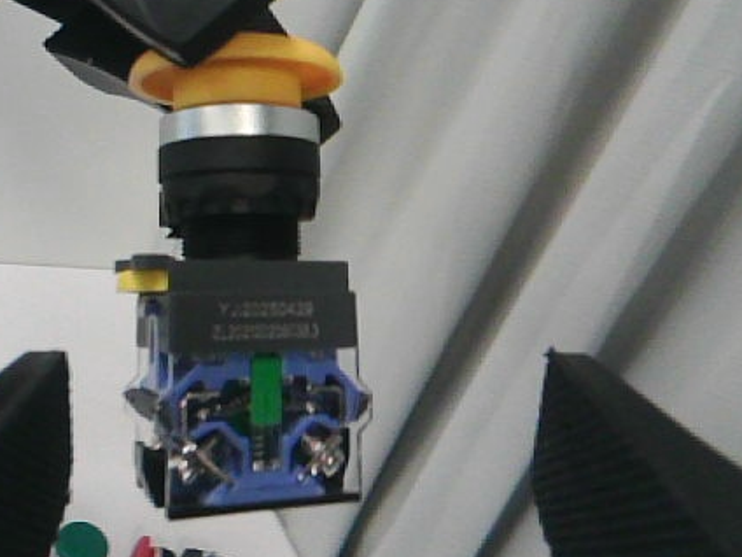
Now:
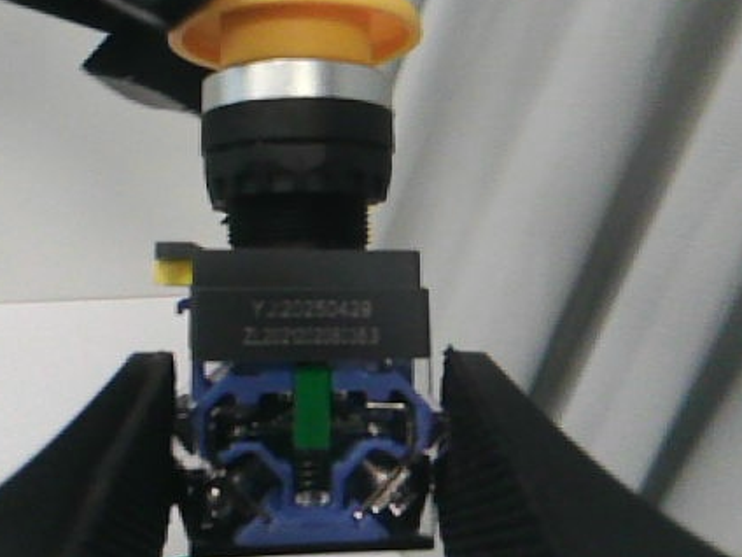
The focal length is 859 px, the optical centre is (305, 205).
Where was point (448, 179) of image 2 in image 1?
[370, 181]
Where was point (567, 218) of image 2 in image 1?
[477, 230]
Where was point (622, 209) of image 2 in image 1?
[527, 227]
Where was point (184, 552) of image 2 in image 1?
[81, 518]
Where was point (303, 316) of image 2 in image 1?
moved
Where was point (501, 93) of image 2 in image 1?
[428, 107]
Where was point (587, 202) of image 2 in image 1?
[496, 218]
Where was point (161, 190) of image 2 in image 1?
[85, 160]
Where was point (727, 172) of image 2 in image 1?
[623, 205]
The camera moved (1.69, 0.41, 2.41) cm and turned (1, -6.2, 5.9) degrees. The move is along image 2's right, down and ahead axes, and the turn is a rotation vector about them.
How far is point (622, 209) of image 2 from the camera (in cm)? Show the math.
Same point in image 1: (527, 227)
Lens distortion: small
Without the rotation = (527, 227) rotated by (-1, 6.2, -5.9) degrees = (631, 214)
Shift in x = 631 - 622 = 9 px, too small to triangulate
Estimated depth: about 57.3 cm
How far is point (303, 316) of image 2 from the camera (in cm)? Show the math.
Same point in image 1: it moved, so can't triangulate
Estimated depth: about 10.8 cm
